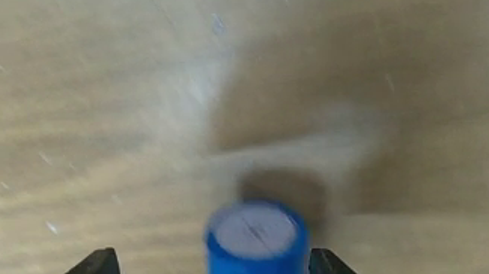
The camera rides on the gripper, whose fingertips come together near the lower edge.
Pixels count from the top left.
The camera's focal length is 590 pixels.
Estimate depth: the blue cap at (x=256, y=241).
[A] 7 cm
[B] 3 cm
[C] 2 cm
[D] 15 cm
[D] 15 cm
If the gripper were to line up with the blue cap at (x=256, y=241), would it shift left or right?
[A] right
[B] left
[A] right
